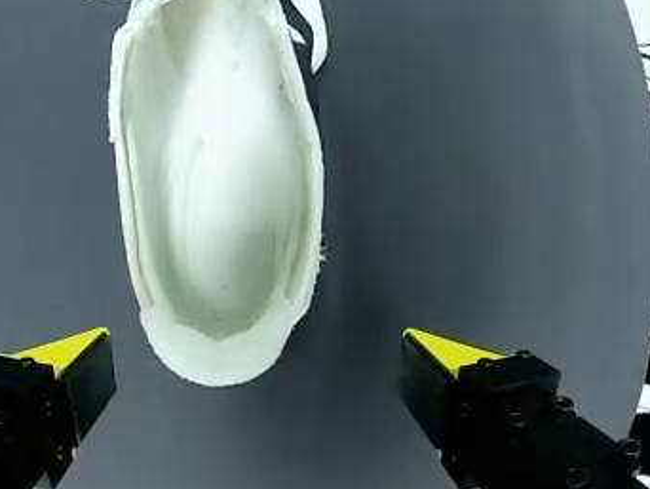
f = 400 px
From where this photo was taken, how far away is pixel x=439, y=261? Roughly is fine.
0.25 metres
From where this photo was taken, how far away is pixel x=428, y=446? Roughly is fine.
0.26 metres
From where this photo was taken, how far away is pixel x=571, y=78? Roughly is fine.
0.28 metres
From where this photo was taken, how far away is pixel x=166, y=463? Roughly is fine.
0.23 metres
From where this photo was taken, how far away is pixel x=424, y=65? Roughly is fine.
0.25 metres
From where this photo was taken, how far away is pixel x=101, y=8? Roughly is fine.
0.20 metres
